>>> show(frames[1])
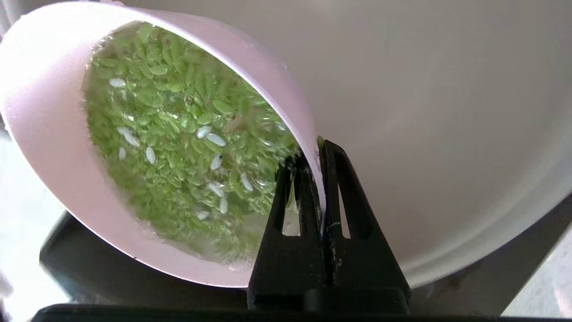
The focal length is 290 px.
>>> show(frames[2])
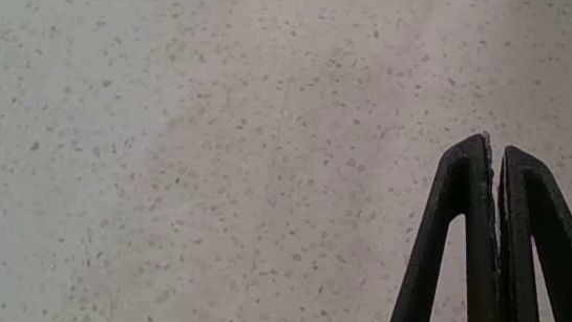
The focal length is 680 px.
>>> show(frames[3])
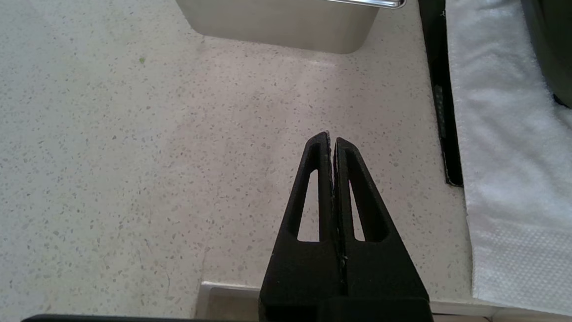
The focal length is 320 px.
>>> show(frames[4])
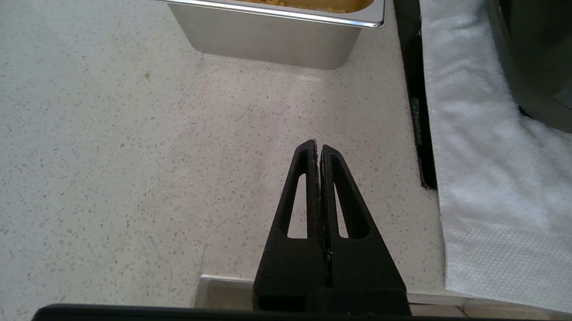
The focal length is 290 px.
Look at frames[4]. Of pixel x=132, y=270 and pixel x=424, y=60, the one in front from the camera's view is pixel x=132, y=270.
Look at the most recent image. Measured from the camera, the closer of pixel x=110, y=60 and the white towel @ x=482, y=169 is the white towel @ x=482, y=169.
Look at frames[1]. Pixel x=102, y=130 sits 154 mm from the camera.
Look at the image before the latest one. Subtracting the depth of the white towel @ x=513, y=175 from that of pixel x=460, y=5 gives 102 mm.
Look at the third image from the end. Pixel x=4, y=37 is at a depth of 411 mm.
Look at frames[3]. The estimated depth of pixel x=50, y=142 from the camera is 344 mm.
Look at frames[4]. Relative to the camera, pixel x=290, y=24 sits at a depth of 309 mm.
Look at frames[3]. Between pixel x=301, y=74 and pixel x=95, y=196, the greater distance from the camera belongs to pixel x=301, y=74.
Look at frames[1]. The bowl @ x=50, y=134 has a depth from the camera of 142 mm.
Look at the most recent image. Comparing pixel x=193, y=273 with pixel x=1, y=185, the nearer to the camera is pixel x=193, y=273.
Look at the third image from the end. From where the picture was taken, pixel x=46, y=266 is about 335 mm away.
